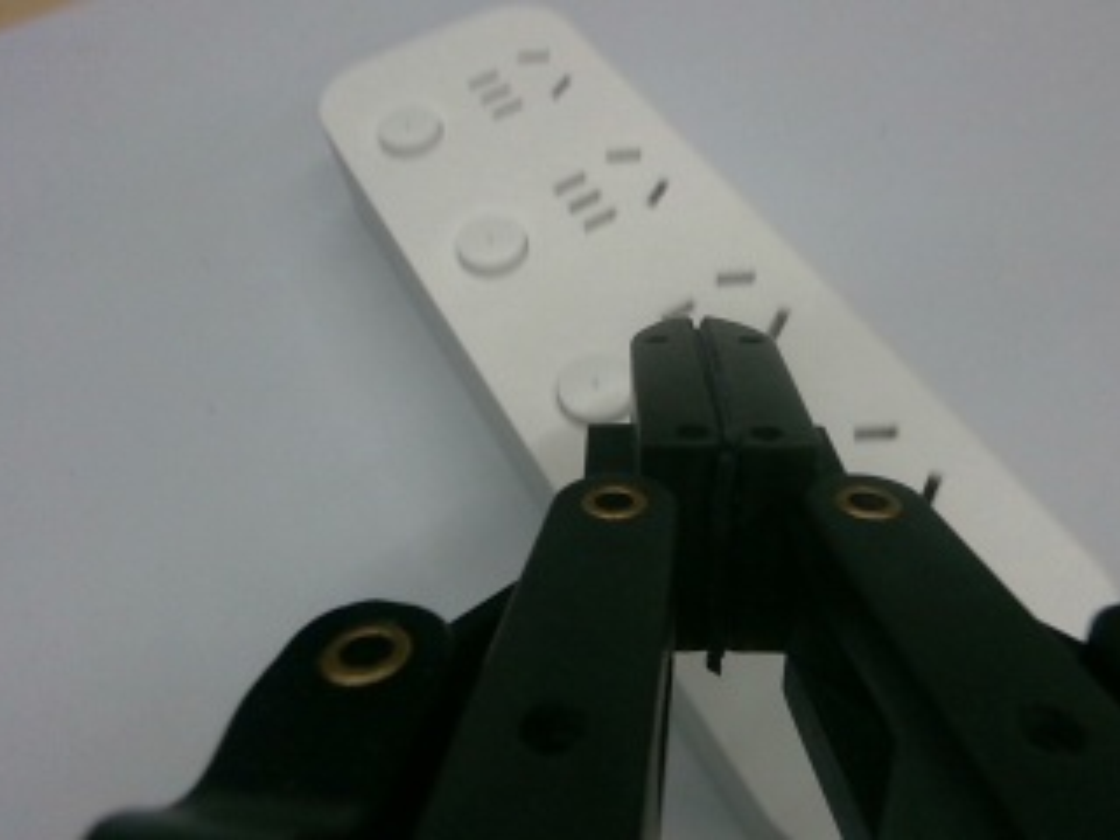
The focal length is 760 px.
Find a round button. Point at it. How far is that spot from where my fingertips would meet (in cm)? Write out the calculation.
Where the fingertips would meet: pixel (712, 433), depth ≈ 11.2 cm
Round button: pixel (491, 246), depth ≈ 15.5 cm
Forward = object depth - fingertip depth = 15.5 - 11.2 = 4.3 cm
Right of the fingertips ≈ -4.1 cm
Down from the fingertips ≈ -3.7 cm
Straight-line distance = √(forward² + right² + down²) = √(4.3² + (-4.1)² + (-3.7)²) = 7.0 cm
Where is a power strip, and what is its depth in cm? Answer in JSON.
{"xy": [565, 225], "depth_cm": 16.0}
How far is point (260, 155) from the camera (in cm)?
21.8
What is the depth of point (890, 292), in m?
0.188
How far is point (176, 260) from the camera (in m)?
0.200
